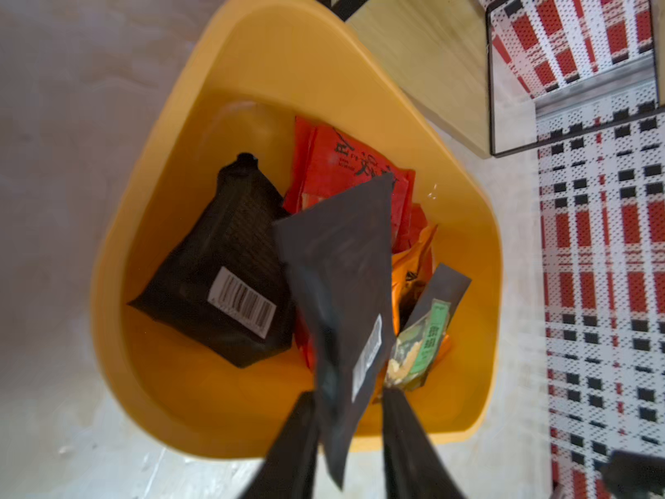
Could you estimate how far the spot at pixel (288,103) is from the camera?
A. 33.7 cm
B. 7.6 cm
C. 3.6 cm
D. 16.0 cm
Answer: D
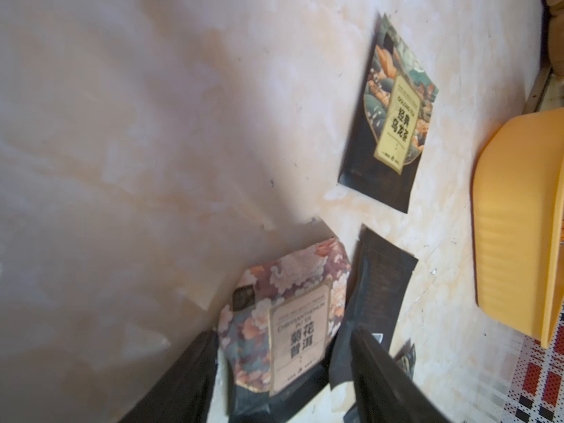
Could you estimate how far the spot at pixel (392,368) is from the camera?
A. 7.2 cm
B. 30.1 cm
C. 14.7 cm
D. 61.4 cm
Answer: A
